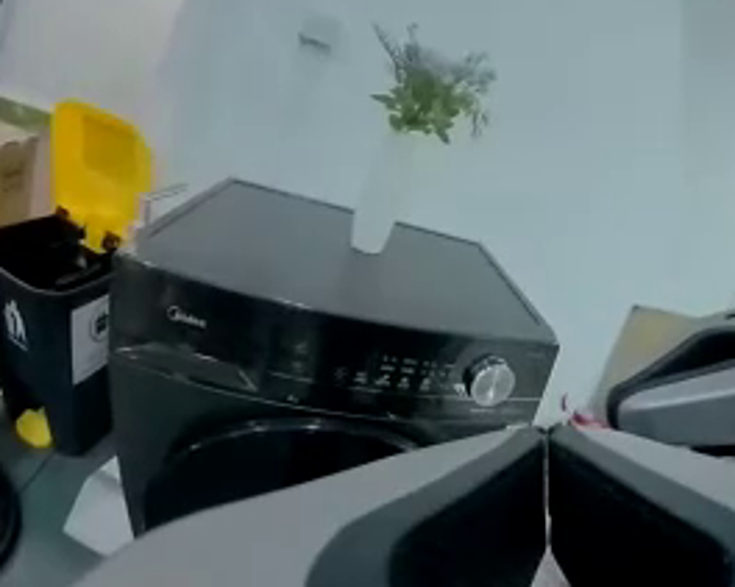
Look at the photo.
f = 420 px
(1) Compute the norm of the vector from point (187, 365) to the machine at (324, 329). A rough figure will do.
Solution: 0.2 meters.
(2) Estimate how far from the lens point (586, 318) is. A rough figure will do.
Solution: 1.4 meters.
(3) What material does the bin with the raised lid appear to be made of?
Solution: The bin appears to be made of plastic.
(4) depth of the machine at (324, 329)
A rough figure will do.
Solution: 0.5 meters.
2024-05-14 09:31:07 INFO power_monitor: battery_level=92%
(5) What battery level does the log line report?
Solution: 92%
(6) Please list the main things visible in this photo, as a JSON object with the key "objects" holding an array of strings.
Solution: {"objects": ["black front-loading washing machine", "white vase", "green plant sprigs", "black bin with a yellow lid", "pale wall", "grey and black gripper jaws"]}
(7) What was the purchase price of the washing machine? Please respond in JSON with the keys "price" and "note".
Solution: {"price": null, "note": "The purchase price cannot be determined from the photo."}
